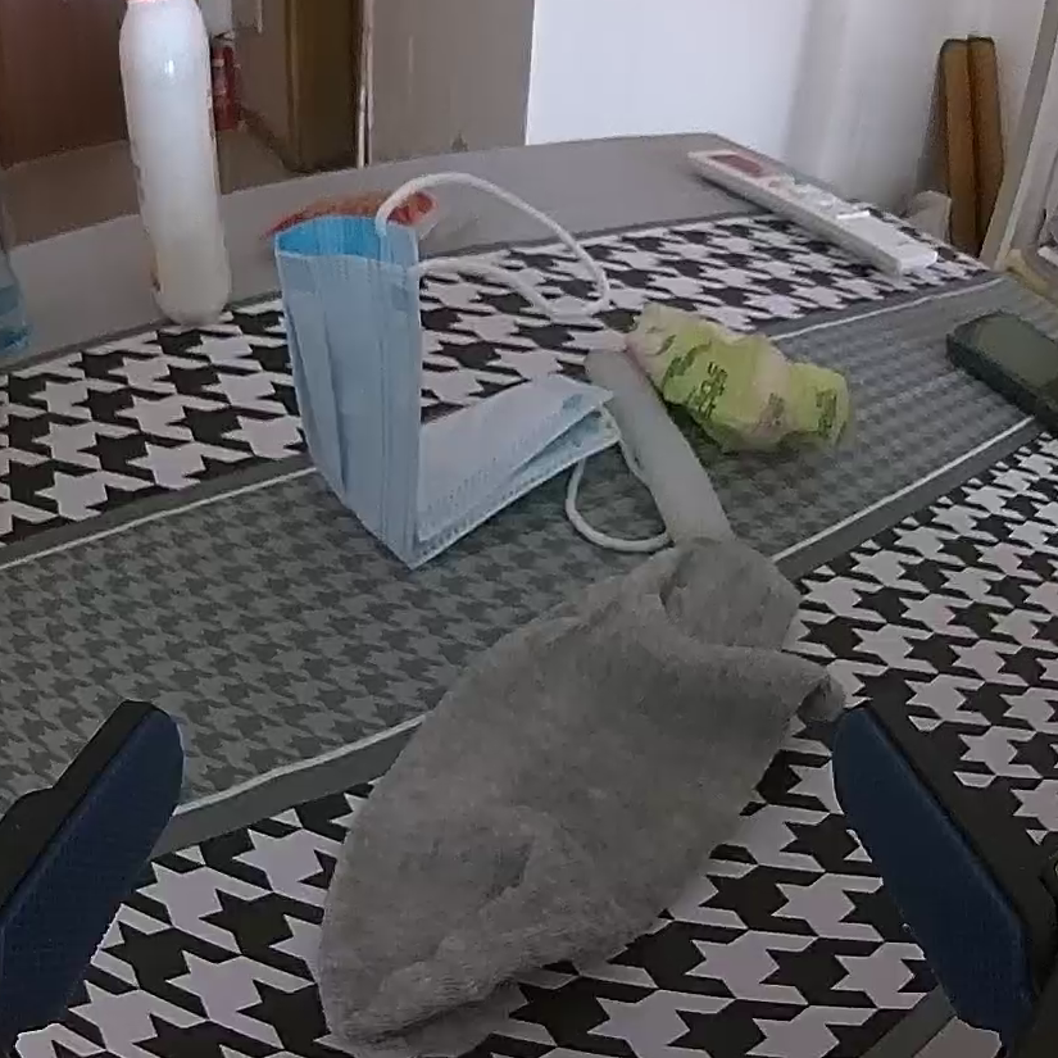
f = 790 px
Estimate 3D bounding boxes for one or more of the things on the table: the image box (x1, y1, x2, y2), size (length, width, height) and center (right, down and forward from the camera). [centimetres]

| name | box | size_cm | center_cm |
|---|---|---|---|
| gray cloth | [317, 540, 823, 1055] | [15.5, 7.2, 2.7] | [1.1, 5.1, 17.2] |

